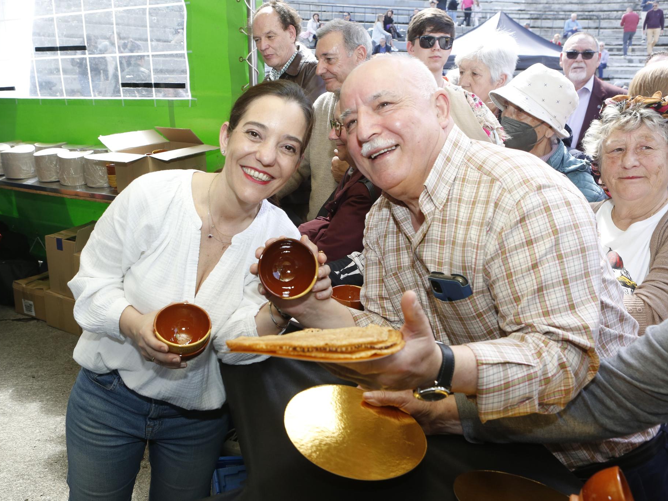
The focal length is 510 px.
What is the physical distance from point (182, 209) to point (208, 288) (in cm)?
25

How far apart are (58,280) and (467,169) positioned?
393 cm

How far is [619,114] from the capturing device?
224cm

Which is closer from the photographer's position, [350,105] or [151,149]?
[350,105]

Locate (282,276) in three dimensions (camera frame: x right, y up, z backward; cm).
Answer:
(-14, -7, -143)

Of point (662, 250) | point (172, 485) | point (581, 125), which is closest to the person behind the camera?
point (172, 485)

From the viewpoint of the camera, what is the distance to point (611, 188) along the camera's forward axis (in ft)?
7.45

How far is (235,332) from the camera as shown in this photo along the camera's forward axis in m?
1.52

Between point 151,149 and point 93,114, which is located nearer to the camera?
point 151,149

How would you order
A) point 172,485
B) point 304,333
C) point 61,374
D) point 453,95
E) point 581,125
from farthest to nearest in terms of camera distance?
point 581,125 > point 61,374 > point 453,95 > point 172,485 > point 304,333

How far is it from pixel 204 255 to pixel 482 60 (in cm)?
288

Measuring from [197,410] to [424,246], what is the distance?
93 cm

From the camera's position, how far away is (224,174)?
162 centimetres

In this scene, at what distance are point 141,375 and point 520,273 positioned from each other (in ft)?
3.67

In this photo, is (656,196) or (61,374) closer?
(656,196)

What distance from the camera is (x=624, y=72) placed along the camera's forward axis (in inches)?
643

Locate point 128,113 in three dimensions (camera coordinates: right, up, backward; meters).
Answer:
(-1.79, 1.19, -4.51)

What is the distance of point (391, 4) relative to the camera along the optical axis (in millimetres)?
20248

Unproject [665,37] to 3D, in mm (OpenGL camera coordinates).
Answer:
(11577, 7442, -17770)

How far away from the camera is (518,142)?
2999 mm

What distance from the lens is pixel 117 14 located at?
4.28m

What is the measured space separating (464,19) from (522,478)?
21.2 metres

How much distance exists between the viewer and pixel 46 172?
426cm
